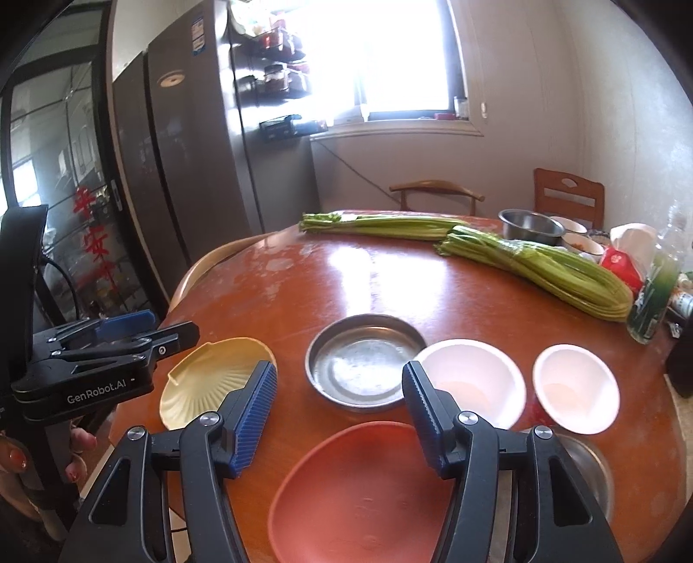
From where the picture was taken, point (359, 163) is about 131 centimeters away.
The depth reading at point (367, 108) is 119 centimeters.
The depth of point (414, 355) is 30 centimeters.
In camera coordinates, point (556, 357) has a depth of 21 centimeters.
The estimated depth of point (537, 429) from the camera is 6 centimeters.
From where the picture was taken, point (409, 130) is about 113 centimeters away.
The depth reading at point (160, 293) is 149 centimeters.
